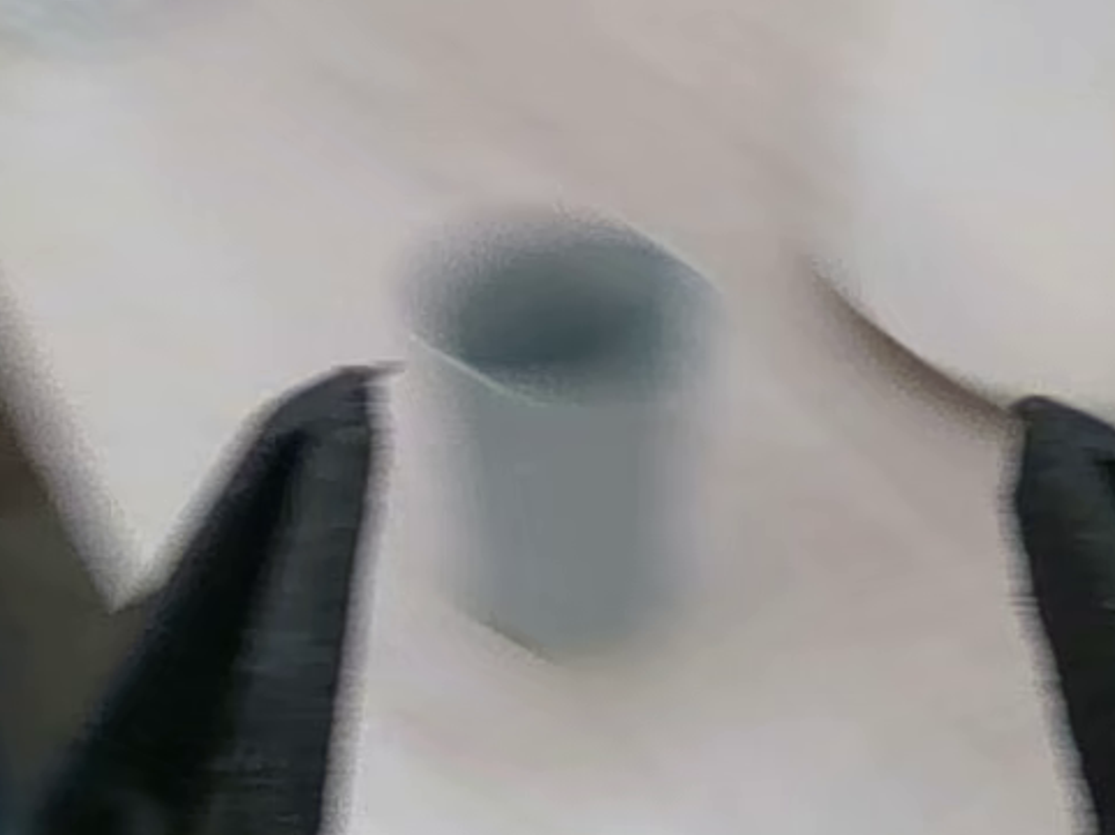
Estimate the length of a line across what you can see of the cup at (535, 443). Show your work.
Physical size ≈ 6.7 cm
Opposite edges: (449, 459), (684, 417)
Size in pixels = sqrt((684 - 449)^2 + (459 - 417)^2) = 239 px
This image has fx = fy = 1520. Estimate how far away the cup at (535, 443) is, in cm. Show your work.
Depth = focal length * physical size / size in pixels = 1520 * 6.7 / 239 = 42.6 cm
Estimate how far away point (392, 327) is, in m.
0.59
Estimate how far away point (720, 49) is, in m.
0.76
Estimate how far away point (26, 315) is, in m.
0.60
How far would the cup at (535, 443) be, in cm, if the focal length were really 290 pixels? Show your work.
Depth = focal length * physical size / size in pixels = 290 * 6.7 / 239 = 8.1 cm
